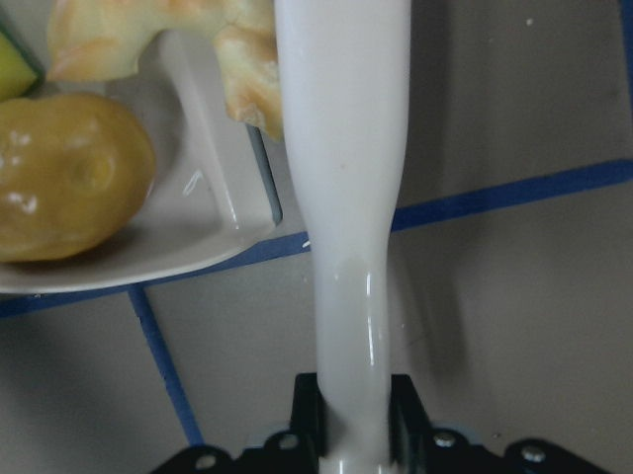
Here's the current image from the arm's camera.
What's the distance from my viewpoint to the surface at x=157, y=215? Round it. Approx. 22cm.
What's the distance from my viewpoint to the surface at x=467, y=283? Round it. Approx. 21cm.
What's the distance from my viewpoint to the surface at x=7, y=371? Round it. Approx. 27cm.
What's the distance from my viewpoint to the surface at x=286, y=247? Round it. Approx. 22cm.
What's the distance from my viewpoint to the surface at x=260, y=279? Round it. Approx. 22cm.
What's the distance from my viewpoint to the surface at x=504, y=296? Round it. Approx. 21cm.
